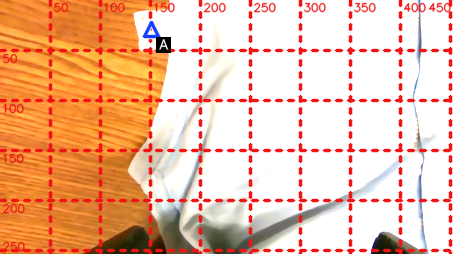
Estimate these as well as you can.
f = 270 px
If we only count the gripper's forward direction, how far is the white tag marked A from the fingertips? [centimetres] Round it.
Still 13 cm.

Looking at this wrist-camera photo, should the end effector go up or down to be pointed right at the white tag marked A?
Up, in the image.

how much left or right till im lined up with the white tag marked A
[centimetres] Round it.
I'd say 8 cm to the left.

